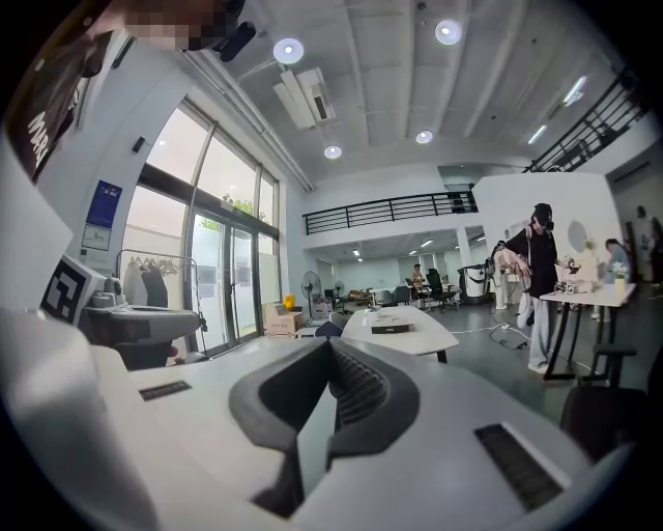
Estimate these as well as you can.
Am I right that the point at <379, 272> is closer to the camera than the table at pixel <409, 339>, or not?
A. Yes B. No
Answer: B
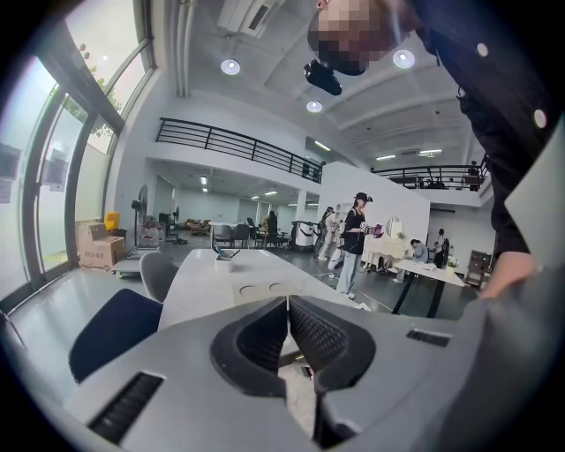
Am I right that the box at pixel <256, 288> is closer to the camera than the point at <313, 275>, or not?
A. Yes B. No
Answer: A
